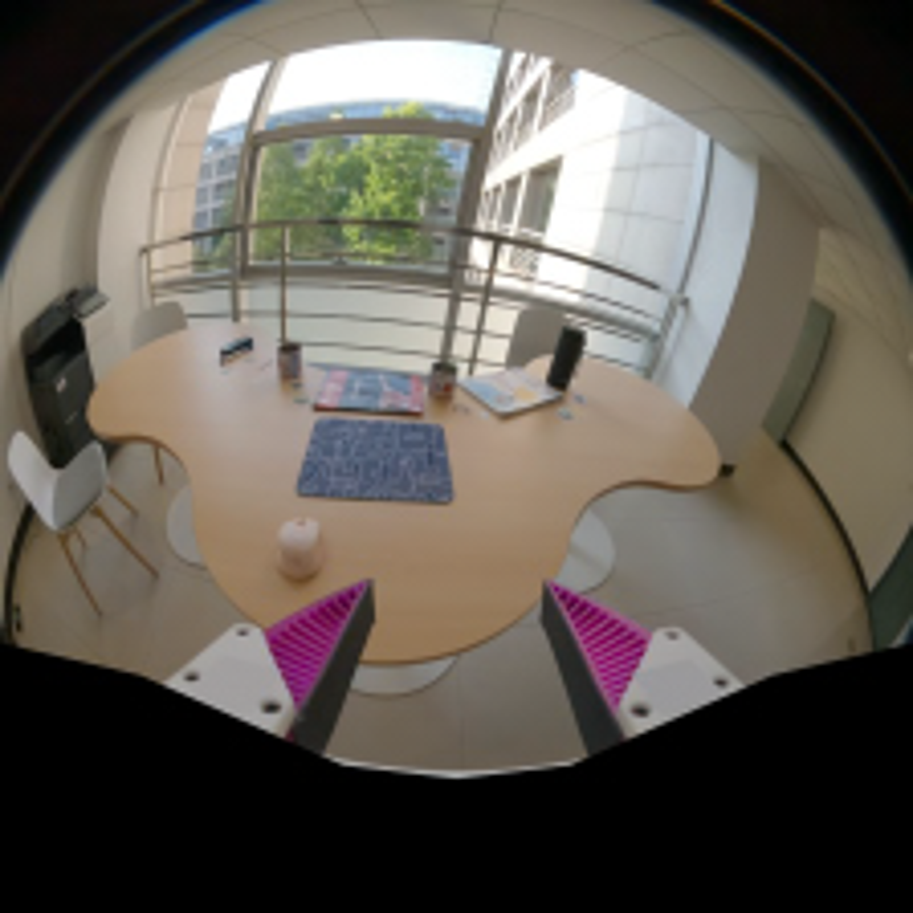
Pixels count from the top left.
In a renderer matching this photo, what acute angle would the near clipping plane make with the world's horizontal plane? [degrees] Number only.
51

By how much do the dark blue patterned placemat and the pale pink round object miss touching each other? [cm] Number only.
8.3

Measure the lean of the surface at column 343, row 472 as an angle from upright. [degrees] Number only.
89

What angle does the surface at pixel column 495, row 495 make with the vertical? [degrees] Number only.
90

